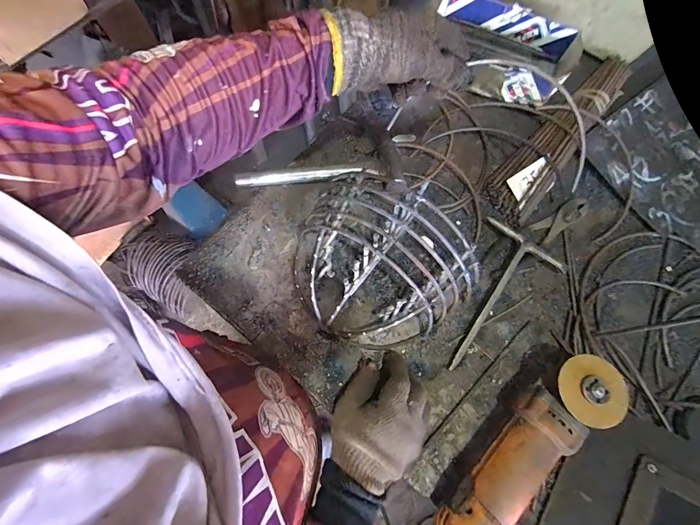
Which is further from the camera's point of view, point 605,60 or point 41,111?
point 605,60

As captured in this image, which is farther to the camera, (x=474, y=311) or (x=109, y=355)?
(x=474, y=311)

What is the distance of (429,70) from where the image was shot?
0.33m

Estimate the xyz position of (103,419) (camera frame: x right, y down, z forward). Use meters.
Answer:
(-0.134, 0.086, 0.181)

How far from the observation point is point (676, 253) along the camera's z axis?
505 millimetres

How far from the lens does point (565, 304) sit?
0.48 m

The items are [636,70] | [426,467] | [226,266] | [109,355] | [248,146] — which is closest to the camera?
[109,355]

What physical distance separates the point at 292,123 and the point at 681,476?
56.7 cm

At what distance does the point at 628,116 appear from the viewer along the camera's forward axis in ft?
1.83

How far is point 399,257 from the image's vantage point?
0.48 metres

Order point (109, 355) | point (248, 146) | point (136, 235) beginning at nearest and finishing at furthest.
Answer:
point (109, 355), point (248, 146), point (136, 235)

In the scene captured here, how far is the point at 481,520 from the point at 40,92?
0.50 m

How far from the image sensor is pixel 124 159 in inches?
9.86

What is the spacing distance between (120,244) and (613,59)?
149.1 cm

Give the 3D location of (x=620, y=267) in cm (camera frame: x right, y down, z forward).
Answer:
(40.5, 0.8, 49.9)

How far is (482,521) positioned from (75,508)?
342 millimetres

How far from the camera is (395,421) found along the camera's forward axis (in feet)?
1.16

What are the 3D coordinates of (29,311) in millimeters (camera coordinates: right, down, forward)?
(-158, 24, 164)

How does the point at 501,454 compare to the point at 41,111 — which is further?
the point at 501,454

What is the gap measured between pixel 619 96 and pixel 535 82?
166 millimetres

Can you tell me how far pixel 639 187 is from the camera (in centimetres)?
52.6

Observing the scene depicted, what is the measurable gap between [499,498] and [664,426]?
0.794 ft

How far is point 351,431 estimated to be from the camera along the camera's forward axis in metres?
0.36
